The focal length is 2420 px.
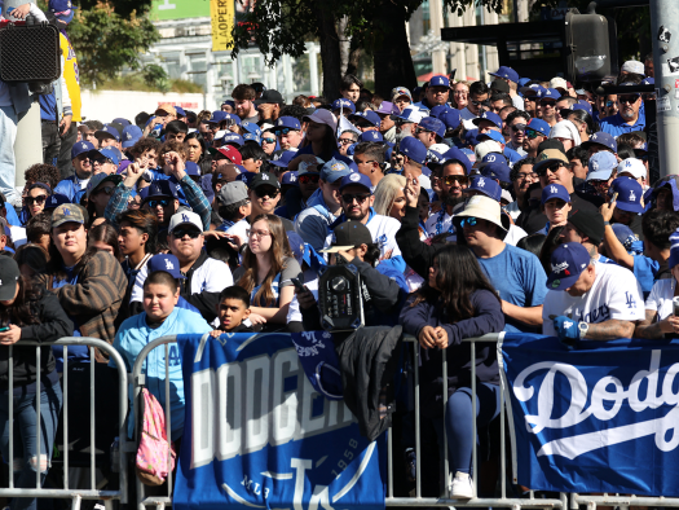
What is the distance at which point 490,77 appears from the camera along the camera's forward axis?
35.1 meters

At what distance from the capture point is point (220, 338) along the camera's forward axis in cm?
1343

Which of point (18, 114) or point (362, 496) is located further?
point (18, 114)

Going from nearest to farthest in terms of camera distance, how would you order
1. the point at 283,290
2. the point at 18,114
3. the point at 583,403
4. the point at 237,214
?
the point at 583,403, the point at 283,290, the point at 237,214, the point at 18,114

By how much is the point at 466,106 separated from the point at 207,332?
16451mm

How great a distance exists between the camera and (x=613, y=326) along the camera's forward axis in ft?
41.6

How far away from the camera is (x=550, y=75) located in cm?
4248

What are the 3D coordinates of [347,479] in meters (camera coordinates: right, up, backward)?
(0.04, -1.22, -13.19)

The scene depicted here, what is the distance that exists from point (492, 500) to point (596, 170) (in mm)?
6039

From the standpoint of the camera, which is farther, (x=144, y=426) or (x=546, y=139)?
(x=546, y=139)

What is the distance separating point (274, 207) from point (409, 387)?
598cm

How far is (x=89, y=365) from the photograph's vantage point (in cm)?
1435

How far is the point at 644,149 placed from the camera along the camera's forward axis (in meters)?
23.4

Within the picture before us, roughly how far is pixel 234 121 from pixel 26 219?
26.6ft

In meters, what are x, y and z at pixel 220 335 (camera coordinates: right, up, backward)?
(-0.66, -0.45, -13.43)

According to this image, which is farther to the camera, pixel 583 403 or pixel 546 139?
pixel 546 139

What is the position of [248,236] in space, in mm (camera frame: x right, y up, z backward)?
(-578, 120, -15466)

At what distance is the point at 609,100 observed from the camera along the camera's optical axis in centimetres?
2807

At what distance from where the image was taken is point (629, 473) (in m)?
12.7

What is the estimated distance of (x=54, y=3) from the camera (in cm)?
2460

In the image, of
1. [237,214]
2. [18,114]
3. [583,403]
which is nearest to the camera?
[583,403]

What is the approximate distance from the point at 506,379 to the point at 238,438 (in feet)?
5.17

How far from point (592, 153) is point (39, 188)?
188 inches
